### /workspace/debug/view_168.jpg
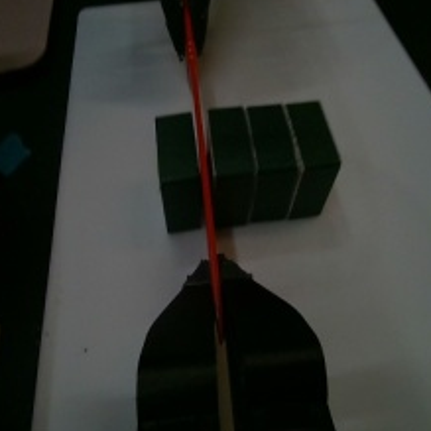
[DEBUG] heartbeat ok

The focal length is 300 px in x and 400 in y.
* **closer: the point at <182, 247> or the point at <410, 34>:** the point at <182, 247>
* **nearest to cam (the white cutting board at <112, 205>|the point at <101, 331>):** the point at <101, 331>
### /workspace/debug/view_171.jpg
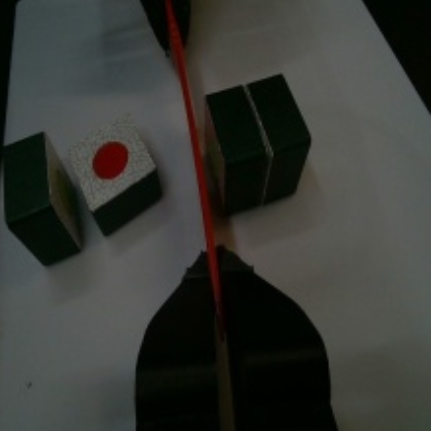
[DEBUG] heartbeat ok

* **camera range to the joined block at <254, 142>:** 12.8 centimetres
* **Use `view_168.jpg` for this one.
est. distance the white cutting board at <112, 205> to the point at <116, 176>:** 1.7 centimetres
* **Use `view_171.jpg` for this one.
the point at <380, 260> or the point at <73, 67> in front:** the point at <380, 260>
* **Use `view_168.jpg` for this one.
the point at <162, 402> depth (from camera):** 7.1 centimetres
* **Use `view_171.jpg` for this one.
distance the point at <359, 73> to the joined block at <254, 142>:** 9.9 centimetres
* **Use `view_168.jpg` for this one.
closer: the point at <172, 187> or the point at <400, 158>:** the point at <172, 187>
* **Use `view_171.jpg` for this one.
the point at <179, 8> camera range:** 17.2 centimetres
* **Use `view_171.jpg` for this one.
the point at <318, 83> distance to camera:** 18.2 centimetres
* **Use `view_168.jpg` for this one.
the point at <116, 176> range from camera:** 18.8 centimetres
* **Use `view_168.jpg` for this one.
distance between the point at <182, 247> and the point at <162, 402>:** 9.9 centimetres
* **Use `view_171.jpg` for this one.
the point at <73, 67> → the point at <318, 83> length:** 15.0 centimetres
